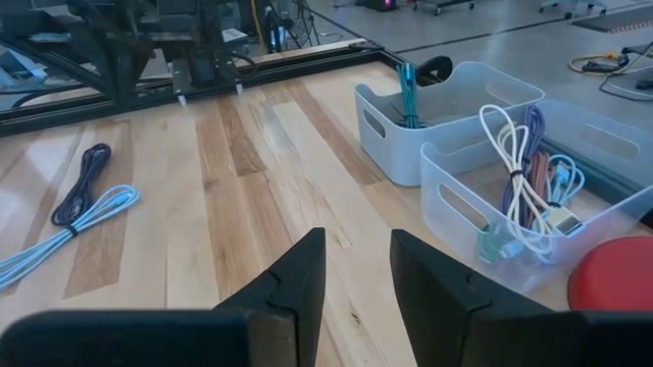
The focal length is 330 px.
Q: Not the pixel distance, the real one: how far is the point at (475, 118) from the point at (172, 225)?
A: 33.5 cm
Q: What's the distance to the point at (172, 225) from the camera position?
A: 35.9 cm
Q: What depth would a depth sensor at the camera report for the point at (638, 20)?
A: 341.0 cm
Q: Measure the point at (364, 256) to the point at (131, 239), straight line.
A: 24.3 cm
